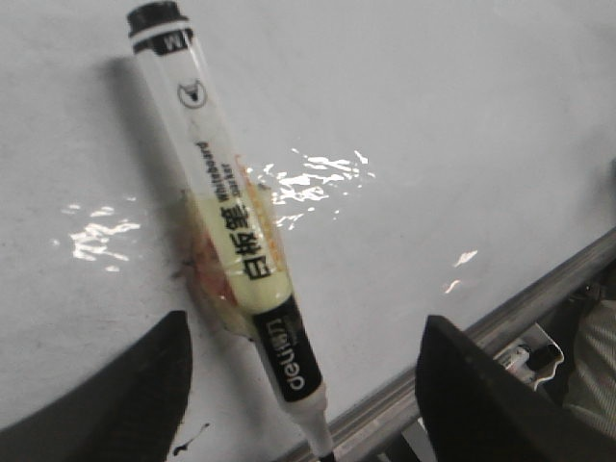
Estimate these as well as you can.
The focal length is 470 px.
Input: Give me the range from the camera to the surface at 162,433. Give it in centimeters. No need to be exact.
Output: Its depth is about 9cm.
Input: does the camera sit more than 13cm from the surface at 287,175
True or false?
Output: true
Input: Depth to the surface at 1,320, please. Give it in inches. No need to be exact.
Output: Somewhere near 4in.
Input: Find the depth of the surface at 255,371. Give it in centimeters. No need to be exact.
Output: 15cm.
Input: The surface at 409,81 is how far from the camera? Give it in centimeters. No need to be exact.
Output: 21cm.
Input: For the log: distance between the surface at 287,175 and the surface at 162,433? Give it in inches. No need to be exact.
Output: My estimate is 4in.
